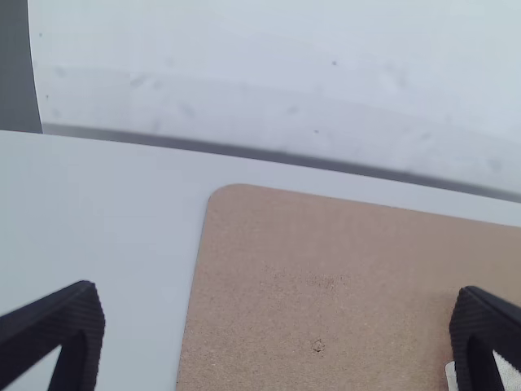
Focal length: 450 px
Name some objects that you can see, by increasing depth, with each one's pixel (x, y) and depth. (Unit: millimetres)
brown board: [291, 291], 423 mm
white object: [128, 220], 444 mm

